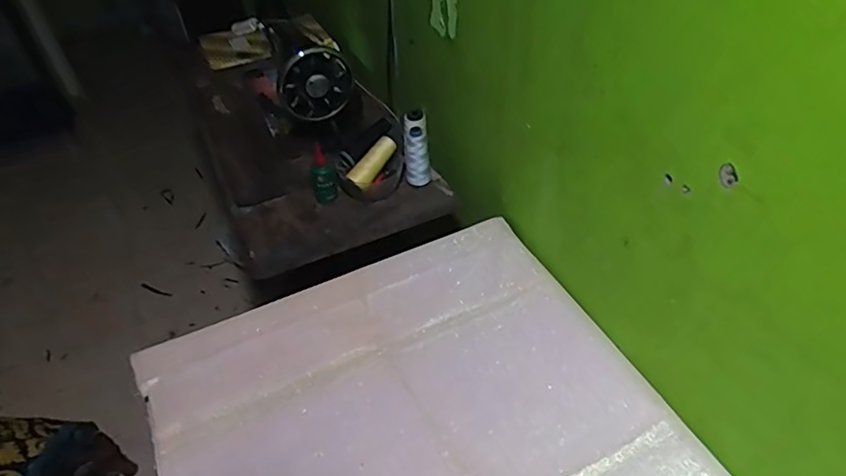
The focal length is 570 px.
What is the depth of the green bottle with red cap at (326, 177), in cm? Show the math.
Edges: (315, 143), (325, 204)
Actual span ≈ 11.0 cm
Span in the image = √((325 - 315)² + (204 - 143)²) = 62 px
Depth = focal length · actual span / span in the image = 570 · 11.0 / 62 = 101.1 cm
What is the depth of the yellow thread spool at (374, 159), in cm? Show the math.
Edges: (394, 141), (354, 184)
Actual span ≈ 10.5 cm
Span in the image = √((394 - 354)² + (184 - 141)²) = 59 px
Depth = focal length · actual span / span in the image = 570 · 10.5 / 59 = 101.4 cm
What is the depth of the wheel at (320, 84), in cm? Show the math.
Edges: (277, 84), (354, 84)
Actual span ≈ 13.7 cm
Span in the image = 354 - 277 = 77 px
Depth = focal length · actual span / span in the image = 570 · 13.7 / 77 = 101.4 cm
